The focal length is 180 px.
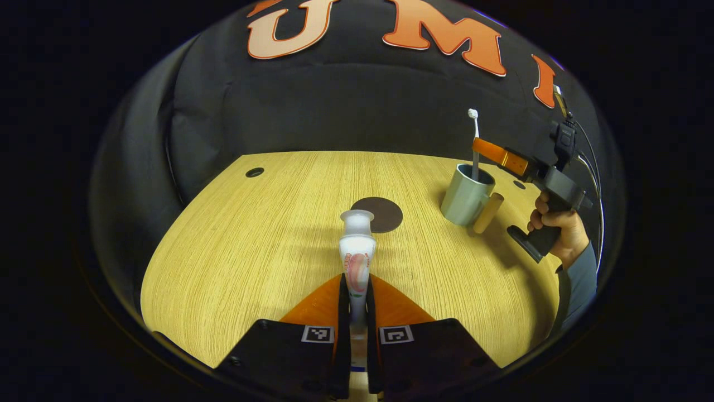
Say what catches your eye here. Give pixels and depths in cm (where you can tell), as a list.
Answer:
- coaster (382, 214)
- cup (466, 194)
- desktop (251, 251): 29.0 cm

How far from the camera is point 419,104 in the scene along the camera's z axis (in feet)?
1.68

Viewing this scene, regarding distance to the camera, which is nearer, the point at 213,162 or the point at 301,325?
the point at 301,325

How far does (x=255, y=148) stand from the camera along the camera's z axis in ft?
2.07

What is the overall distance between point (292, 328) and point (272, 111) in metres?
0.71

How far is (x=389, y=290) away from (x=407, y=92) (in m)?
0.64

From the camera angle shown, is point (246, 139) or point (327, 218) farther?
point (246, 139)

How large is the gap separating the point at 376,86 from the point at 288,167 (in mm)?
433

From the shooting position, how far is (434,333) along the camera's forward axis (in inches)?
2.22

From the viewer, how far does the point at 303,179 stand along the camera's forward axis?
0.50m

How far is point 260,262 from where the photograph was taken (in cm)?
27.5

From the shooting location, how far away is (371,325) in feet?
0.24

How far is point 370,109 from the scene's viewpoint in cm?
53.7

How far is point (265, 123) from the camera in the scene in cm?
55.4

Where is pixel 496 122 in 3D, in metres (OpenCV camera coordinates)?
(0.596, -0.411, 0.513)

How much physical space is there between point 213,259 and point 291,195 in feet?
0.87

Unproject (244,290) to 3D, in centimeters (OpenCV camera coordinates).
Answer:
(-19.4, 16.1, 22.6)

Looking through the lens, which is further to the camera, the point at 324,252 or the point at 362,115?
the point at 362,115
